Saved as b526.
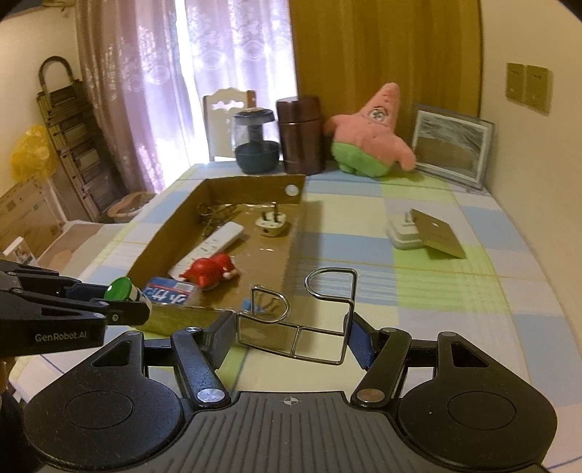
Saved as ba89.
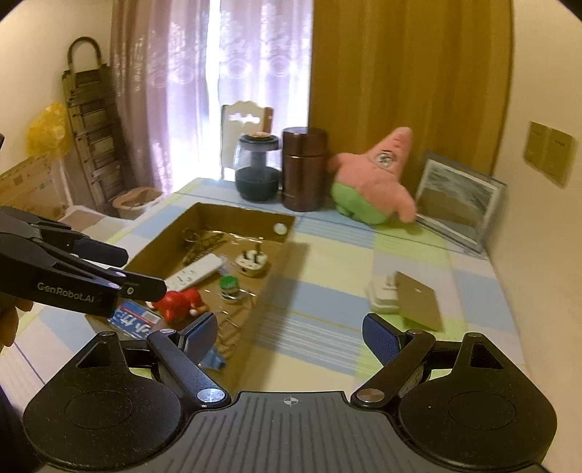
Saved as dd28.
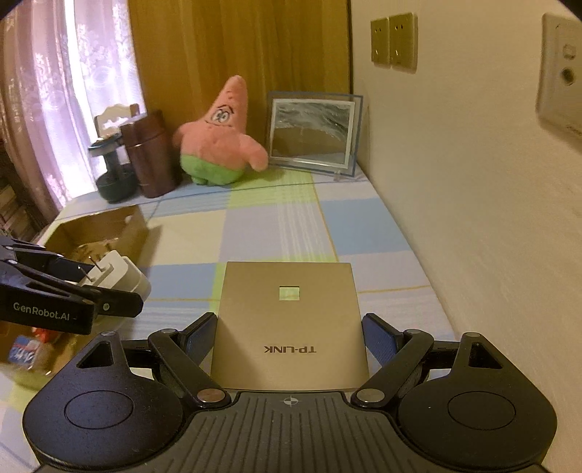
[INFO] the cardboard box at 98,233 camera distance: 45 cm
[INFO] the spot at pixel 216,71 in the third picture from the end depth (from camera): 133 cm
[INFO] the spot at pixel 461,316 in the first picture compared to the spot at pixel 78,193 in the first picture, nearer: the spot at pixel 461,316 in the first picture
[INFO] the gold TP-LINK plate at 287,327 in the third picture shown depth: 14 cm
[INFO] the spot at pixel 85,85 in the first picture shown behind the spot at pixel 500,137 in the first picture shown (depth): 101 cm
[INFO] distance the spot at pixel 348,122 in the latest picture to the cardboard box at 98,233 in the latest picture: 55 cm
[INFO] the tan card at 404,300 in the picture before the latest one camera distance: 38 cm
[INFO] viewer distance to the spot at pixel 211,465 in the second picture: 4 cm
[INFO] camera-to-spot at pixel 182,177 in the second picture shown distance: 187 cm
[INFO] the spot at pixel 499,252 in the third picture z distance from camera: 19 cm
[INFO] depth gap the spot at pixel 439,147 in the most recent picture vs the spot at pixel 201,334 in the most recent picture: 16 cm
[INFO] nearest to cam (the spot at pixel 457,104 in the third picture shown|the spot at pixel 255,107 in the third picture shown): the spot at pixel 457,104 in the third picture shown
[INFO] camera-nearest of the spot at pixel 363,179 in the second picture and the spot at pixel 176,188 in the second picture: the spot at pixel 363,179 in the second picture
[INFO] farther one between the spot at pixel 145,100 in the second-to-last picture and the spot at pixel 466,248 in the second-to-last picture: the spot at pixel 145,100 in the second-to-last picture
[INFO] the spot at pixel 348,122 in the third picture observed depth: 50 cm
